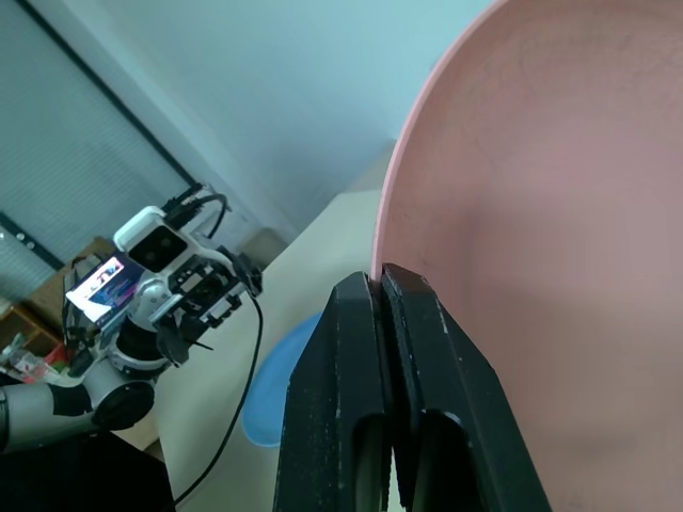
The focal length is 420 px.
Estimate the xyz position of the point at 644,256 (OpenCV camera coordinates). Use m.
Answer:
(0.095, 0.000, 0.128)

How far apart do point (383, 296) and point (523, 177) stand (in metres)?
0.073

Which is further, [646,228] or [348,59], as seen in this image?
[348,59]

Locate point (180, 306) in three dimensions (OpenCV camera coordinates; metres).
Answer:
(-0.131, 0.044, 0.355)

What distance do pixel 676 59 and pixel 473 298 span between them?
3.90 inches

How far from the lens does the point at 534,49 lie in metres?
0.119

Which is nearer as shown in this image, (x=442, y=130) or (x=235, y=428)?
(x=442, y=130)

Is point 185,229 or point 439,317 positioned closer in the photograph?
point 439,317

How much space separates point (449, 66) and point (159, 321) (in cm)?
31.5

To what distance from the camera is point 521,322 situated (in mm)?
121

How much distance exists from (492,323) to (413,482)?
0.219ft

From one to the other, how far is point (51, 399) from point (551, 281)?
0.504 m

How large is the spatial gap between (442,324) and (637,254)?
0.315 feet

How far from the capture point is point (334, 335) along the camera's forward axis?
0.231ft

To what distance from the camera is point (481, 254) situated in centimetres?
12.4

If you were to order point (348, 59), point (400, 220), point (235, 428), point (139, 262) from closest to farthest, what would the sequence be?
point (400, 220)
point (139, 262)
point (235, 428)
point (348, 59)

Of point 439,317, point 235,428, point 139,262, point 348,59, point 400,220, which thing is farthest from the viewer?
point 348,59

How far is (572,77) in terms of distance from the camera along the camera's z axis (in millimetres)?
128

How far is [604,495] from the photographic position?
0.113 metres

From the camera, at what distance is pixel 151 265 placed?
1.131 feet

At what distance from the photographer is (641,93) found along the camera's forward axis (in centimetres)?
13.2

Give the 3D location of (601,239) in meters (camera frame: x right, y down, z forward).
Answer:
(0.083, -0.005, 0.129)

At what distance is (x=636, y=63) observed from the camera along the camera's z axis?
0.130 meters
